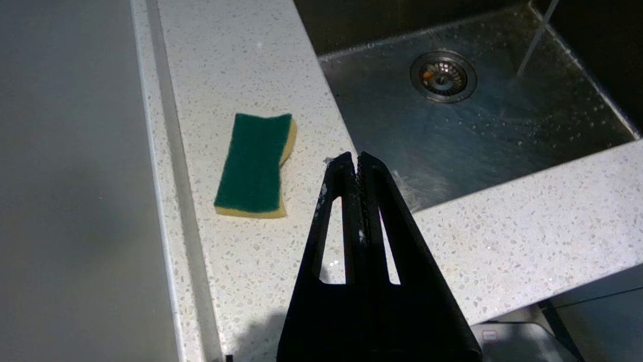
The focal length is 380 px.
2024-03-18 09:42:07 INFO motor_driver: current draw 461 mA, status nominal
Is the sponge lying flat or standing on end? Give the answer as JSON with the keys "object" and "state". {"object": "sponge", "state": "lying flat"}
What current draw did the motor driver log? 461 mA
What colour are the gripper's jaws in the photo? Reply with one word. Black
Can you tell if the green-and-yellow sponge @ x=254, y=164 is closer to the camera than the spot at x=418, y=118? yep
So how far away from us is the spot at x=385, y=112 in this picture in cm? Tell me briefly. I'd estimate 64.3 cm.
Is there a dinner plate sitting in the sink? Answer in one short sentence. No, there is no dinner plate in the sink.
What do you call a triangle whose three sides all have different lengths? A scalene triangle
